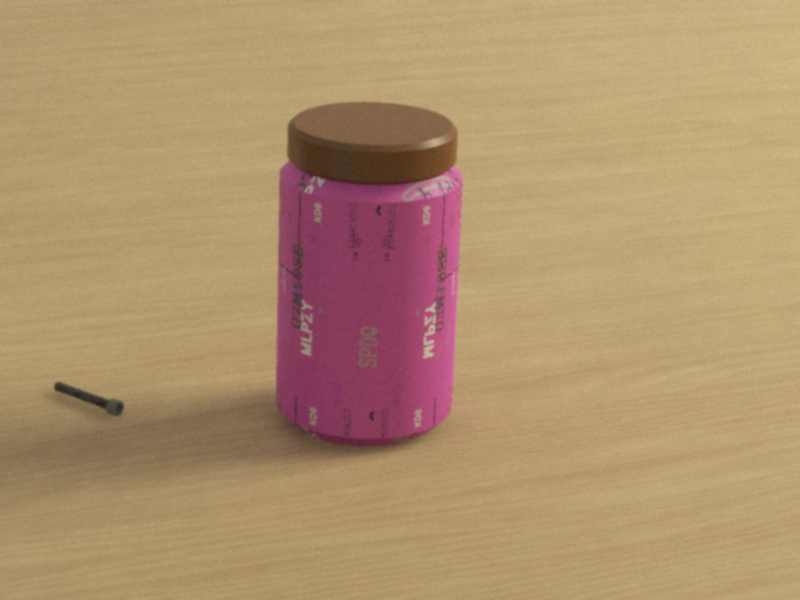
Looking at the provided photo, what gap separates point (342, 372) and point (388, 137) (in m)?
0.09

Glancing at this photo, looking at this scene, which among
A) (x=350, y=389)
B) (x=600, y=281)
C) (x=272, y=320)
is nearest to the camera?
(x=350, y=389)

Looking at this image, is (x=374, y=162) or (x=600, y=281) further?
(x=600, y=281)

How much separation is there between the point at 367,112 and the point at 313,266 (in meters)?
0.07

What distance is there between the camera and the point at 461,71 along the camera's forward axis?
132.6cm

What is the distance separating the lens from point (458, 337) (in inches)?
34.95

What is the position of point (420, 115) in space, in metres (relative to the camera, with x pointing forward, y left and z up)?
(0.775, -0.008, 0.069)

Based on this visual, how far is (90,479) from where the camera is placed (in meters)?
0.74

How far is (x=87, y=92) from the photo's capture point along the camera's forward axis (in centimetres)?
124.5

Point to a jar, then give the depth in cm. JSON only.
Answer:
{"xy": [368, 272], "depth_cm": 74.8}

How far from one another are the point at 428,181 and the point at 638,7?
0.81 metres

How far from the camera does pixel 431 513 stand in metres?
0.73

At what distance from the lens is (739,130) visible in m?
1.22

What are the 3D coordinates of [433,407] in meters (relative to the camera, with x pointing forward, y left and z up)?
(0.780, -0.013, -0.041)

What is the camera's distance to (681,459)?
0.78 meters

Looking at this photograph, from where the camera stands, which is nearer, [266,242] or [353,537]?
[353,537]

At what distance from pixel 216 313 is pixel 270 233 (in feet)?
0.37

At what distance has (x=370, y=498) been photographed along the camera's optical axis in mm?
737
